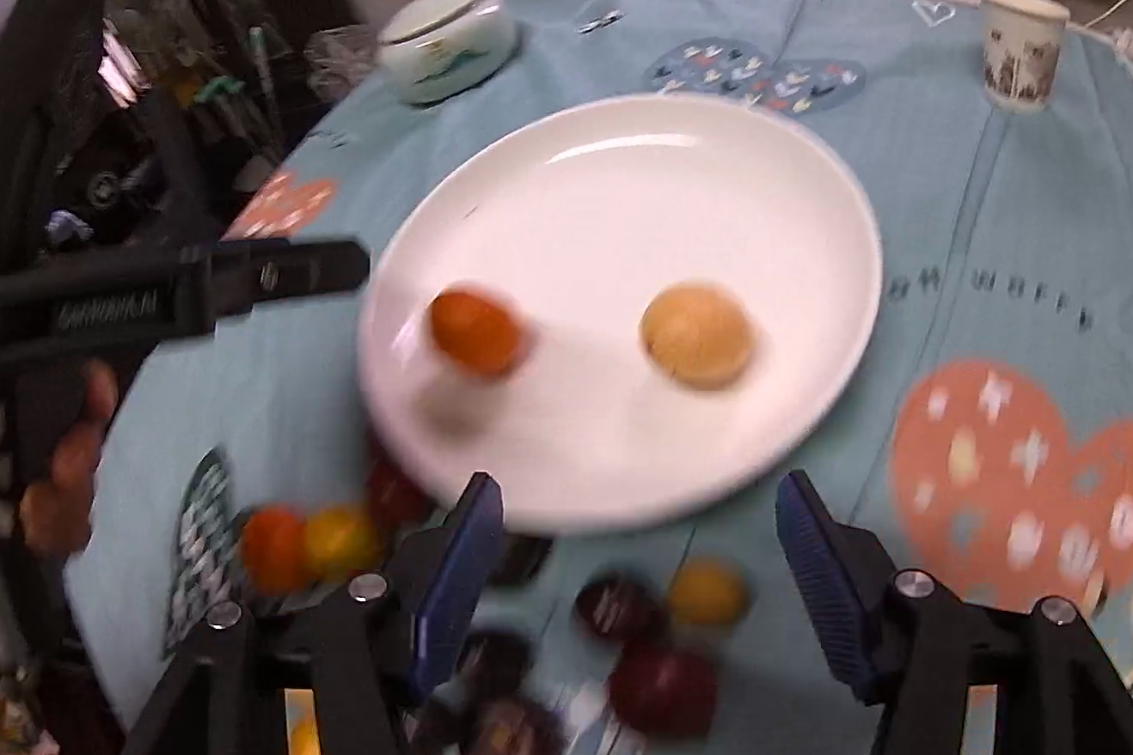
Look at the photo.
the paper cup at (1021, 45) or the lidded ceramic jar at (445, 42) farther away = the lidded ceramic jar
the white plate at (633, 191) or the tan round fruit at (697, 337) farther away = the white plate
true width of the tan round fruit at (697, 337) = 5 cm
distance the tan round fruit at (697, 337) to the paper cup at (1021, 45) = 31 cm
